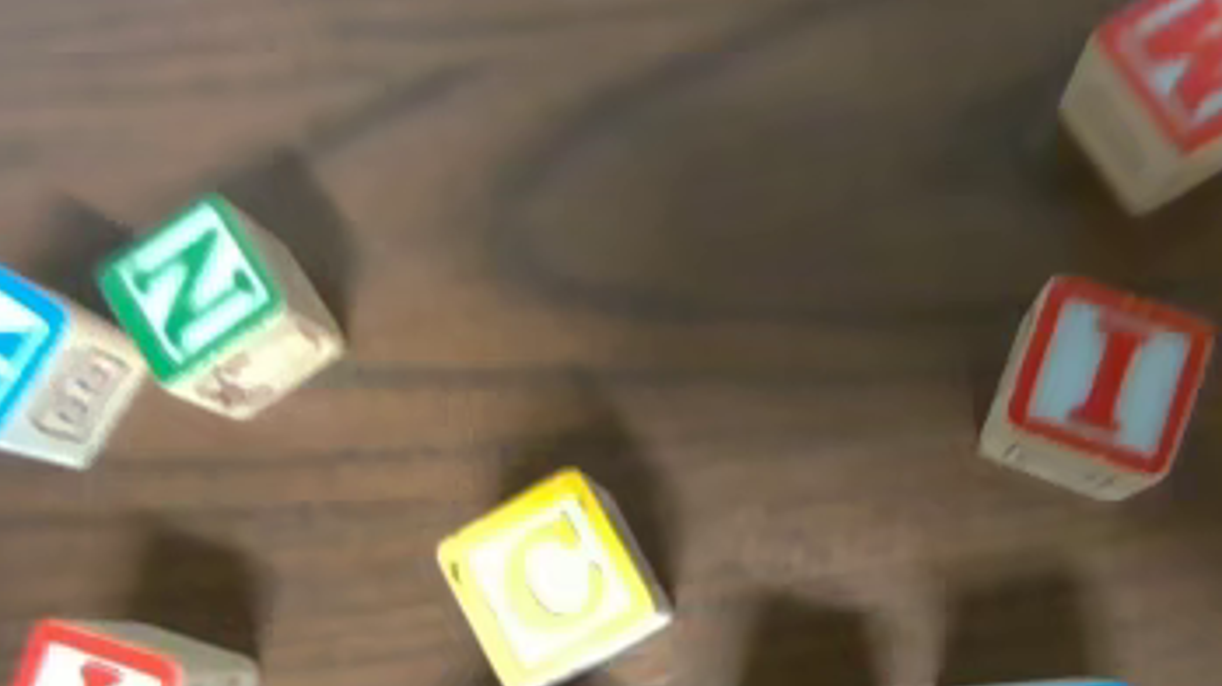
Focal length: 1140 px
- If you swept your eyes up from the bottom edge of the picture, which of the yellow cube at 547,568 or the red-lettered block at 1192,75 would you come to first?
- The yellow cube.
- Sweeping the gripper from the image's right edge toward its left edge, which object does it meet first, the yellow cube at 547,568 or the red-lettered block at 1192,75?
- The red-lettered block.
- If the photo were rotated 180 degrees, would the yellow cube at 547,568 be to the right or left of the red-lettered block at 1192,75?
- Right.
